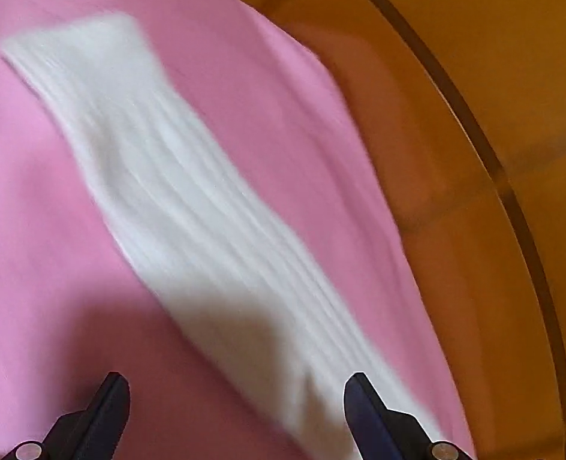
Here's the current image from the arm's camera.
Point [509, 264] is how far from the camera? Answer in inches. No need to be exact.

15

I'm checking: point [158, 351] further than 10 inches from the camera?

No

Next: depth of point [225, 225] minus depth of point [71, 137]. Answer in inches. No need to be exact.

2

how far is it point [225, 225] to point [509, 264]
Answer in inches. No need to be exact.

15

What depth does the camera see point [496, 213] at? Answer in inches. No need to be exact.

15

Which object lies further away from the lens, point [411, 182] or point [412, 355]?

point [411, 182]

